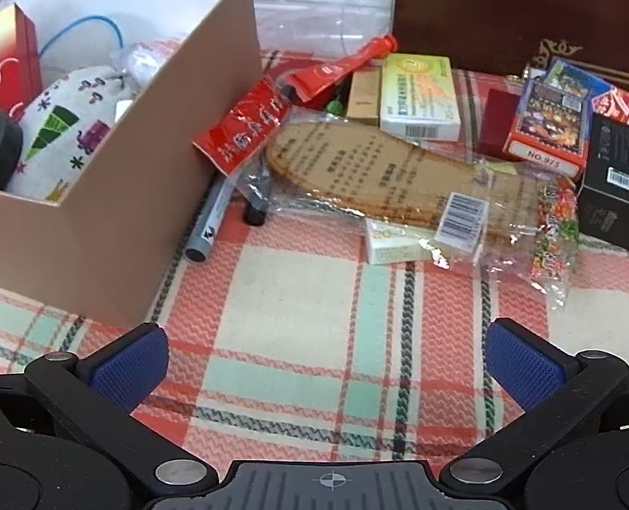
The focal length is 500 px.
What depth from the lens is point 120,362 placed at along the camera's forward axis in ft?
0.370

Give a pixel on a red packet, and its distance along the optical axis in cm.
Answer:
(242, 137), 35.8 cm

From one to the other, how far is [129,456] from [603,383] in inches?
3.25

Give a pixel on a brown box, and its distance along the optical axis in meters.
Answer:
[148, 180], 0.274 meters

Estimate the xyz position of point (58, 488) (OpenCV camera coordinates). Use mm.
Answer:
(-33, 31, 54)

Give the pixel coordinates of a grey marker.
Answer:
[207, 219]

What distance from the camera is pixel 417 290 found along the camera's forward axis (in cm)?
31.5

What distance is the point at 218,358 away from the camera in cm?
28.5

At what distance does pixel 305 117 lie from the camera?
377 millimetres

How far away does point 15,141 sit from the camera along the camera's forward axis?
27.9 cm

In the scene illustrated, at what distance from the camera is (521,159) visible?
13.02 inches

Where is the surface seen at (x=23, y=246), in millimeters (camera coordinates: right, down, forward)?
(-160, -1, 242)

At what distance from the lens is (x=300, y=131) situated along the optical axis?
36.3 centimetres

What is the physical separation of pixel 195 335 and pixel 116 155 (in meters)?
0.117

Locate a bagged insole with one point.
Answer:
[374,172]

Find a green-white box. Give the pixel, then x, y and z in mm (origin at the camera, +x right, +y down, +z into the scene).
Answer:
(418, 96), at (88, -134, 404)

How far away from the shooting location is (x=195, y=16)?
0.378 m

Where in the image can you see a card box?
[548, 125]

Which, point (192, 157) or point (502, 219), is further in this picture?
point (192, 157)

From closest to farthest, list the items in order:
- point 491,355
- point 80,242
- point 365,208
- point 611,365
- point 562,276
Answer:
point 611,365
point 491,355
point 80,242
point 562,276
point 365,208

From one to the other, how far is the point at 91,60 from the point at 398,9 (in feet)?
0.997

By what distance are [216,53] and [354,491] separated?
0.325 metres

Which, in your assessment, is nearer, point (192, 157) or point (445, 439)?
point (445, 439)
